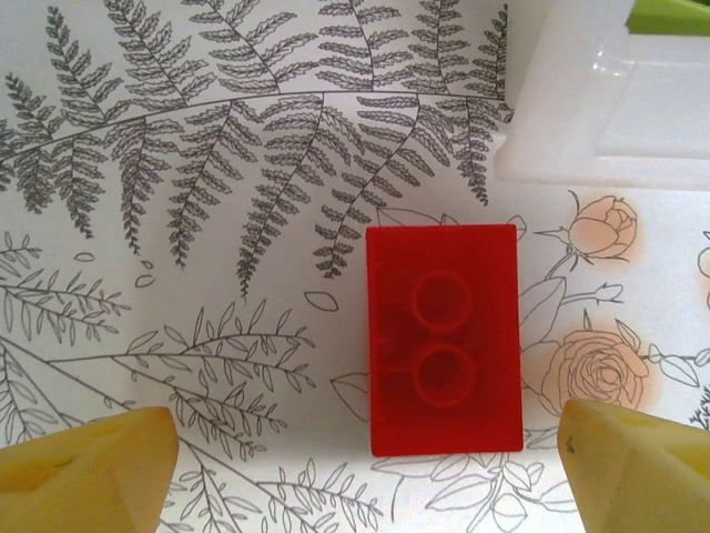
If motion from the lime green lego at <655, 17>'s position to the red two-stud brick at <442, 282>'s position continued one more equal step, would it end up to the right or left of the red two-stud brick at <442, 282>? left
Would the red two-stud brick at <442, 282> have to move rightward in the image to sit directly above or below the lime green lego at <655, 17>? yes
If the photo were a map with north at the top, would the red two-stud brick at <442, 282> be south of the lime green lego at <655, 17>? yes
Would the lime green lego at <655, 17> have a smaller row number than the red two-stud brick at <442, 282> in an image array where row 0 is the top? yes
